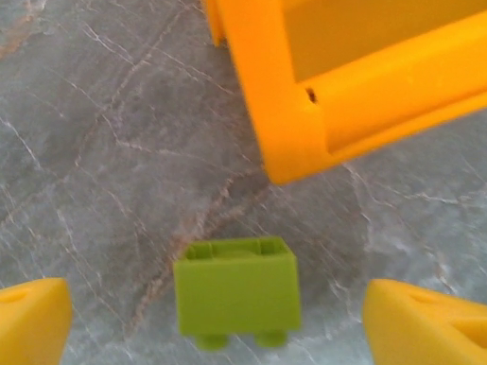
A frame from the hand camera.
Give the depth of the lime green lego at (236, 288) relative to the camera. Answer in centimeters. around 9.5 centimeters
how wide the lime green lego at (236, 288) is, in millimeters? around 31 millimeters
